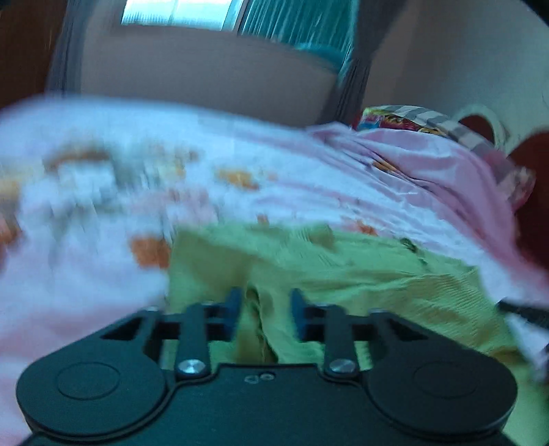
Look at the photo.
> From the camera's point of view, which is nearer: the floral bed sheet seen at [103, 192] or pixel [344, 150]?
floral bed sheet seen at [103, 192]
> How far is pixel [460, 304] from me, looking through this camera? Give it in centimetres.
22.7
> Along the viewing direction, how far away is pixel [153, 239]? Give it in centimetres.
20.2
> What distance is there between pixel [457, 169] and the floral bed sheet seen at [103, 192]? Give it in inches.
29.2
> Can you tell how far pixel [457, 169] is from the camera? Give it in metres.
0.515
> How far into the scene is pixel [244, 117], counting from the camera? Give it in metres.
1.434
